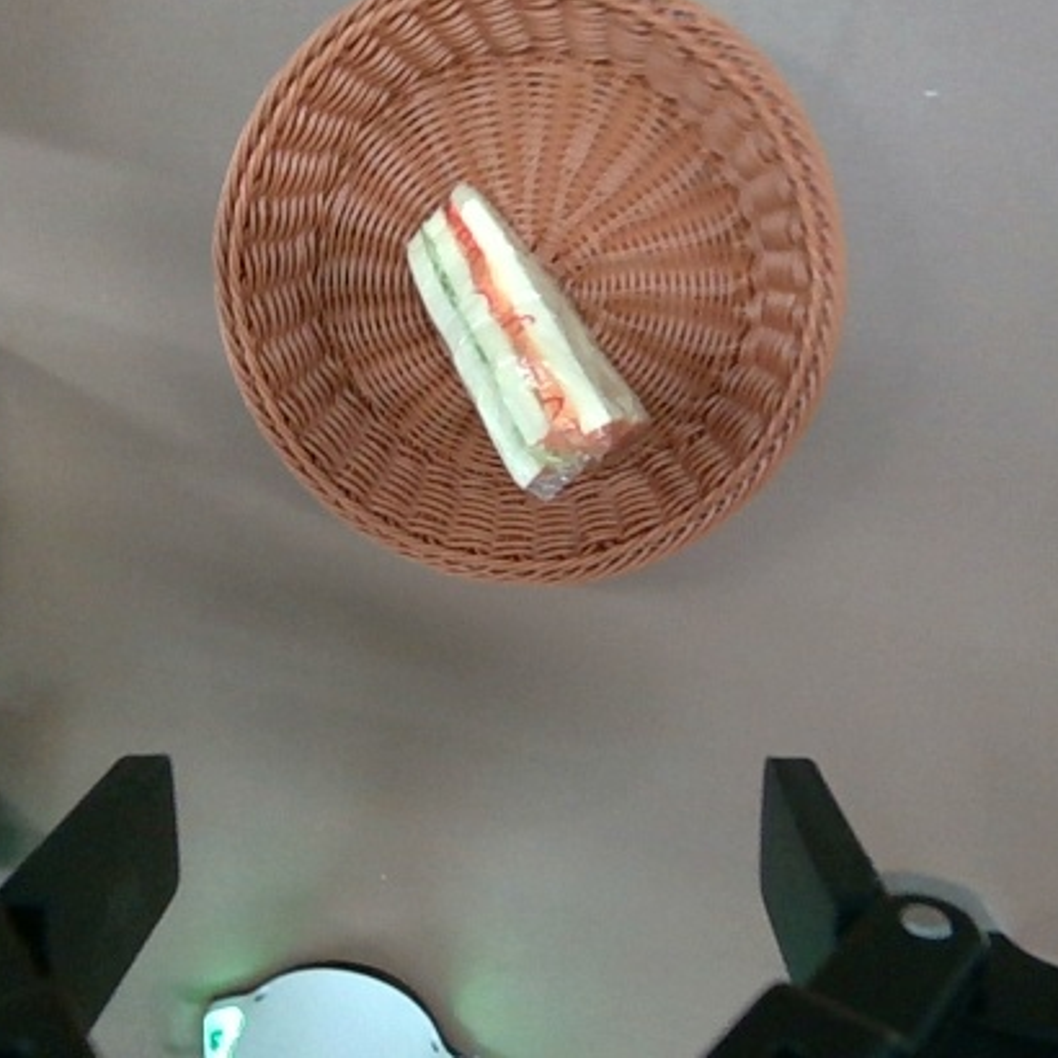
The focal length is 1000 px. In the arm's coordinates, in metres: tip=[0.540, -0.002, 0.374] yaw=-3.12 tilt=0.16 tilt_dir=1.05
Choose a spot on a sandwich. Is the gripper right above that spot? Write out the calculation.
Sandwich: pixel (522, 336)
Spot straight below the gripper: (571, 385)
Gap right in the image: about -0.022 m
Gap up in the image: about 0.016 m
Image right, in the arm's axes = (cos(yaw), sin(yaw)) = (cos(-3.12), sin(-3.12)) = (-1.000, -0.022)
Image up, in the arm's axes = (-sin(yaw), cos(yaw)) = (0.022, -1.000)
Move = gap right * image right + gap up * image up = -0.022 * (-1.000, -0.022) + 0.016 * (0.022, -1.000) = (0.022, -0.016) m
Goal = tip + move = (0.540, -0.002) + (0.022, -0.016) = (0.562, -0.018) m
Distance to move = sqrt(0.022^2 + (-0.016)^2) = 0.027 m
Lined up (within 0.02 m)? 0.027 >= 0.02, so no
